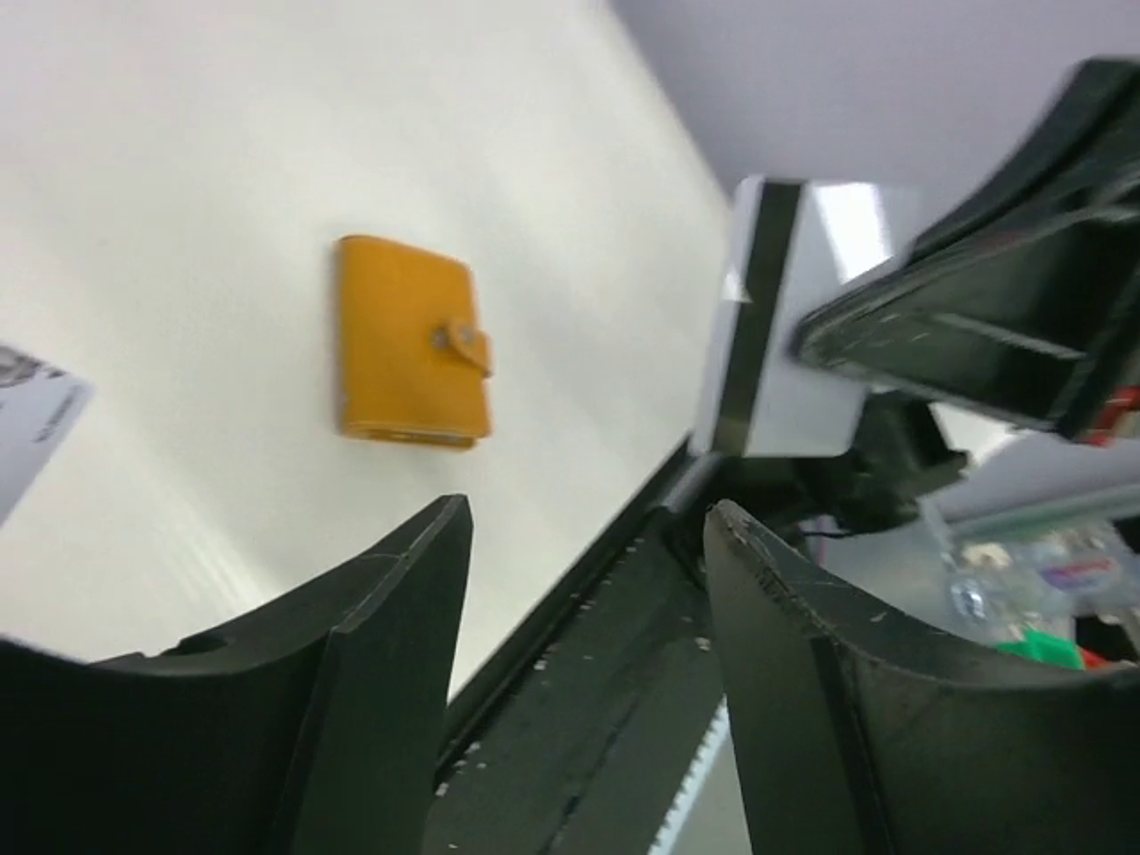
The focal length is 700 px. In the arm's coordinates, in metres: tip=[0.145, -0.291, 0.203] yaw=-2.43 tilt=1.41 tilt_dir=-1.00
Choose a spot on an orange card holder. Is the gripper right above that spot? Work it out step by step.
Orange card holder: pixel (414, 342)
Going straight down, the gripper lands at: (276, 644)
Offset right in the picture: about 0.031 m
Offset up in the picture: about 0.151 m
Picture right, in the arm's axes = (cos(yaw), sin(yaw)) = (cos(-2.43), sin(-2.43)) = (-0.757, -0.653)
Picture up, in the arm's axes = (-sin(yaw), cos(yaw)) = (0.653, -0.757)
Move = offset right * picture right + offset up * picture up = 0.031 * (-0.757, -0.653) + 0.151 * (0.653, -0.757) = (0.075, -0.135) m
Goal = tip + move = (0.145, -0.291) + (0.075, -0.135) = (0.220, -0.426) m
Length of the move = sqrt(0.075^2 + (-0.135)^2) = 0.154 m
Lined up (within 0.02 m)? 0.154 >= 0.02, so no
